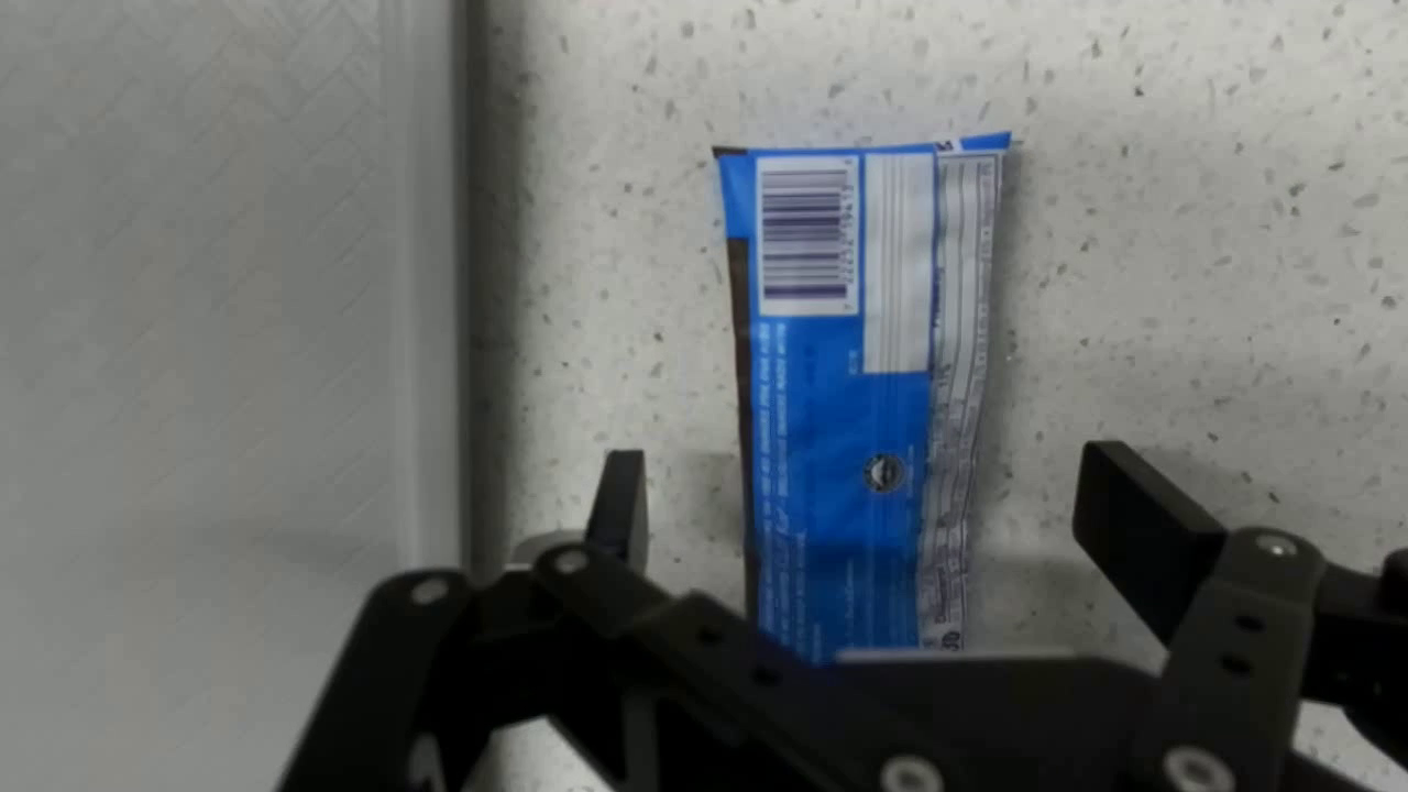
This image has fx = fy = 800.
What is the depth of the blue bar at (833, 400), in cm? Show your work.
Physical span ≈ 4.9 cm
Edges: (739, 406), (985, 392)
Span in pixels = sqrt((985 - 739)^2 + (406 - 392)^2) = 246 px
Distance from the camera = focal length * physical span / span in pixels = 800 * 4.9 / 246 = 15.9 cm
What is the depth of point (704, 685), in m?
0.083
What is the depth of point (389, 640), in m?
0.095
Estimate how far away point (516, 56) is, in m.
0.158
